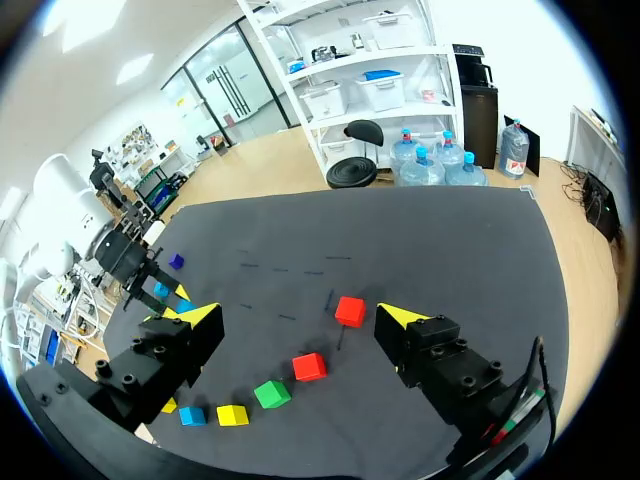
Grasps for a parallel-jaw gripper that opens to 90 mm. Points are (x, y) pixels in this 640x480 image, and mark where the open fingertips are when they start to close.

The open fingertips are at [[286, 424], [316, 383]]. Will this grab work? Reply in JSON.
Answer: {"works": false, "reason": "finger_hits_object"}

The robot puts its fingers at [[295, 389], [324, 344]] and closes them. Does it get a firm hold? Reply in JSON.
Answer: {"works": true}

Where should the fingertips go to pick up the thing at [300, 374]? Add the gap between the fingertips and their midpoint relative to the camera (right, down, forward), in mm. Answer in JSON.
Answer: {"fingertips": [[294, 373], [333, 363]], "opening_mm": 54, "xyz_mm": [9, 173, 229]}

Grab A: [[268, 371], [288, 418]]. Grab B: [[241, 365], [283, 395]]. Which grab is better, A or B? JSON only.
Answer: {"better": "A", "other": "finger_hits_object"}

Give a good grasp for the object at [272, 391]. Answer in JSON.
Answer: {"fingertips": [[268, 379], [285, 411]]}

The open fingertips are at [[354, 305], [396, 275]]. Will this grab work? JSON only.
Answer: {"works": false, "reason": "finger_hits_object"}

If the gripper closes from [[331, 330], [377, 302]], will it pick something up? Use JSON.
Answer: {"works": true}

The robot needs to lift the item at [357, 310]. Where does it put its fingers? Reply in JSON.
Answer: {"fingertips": [[335, 311], [372, 318]]}

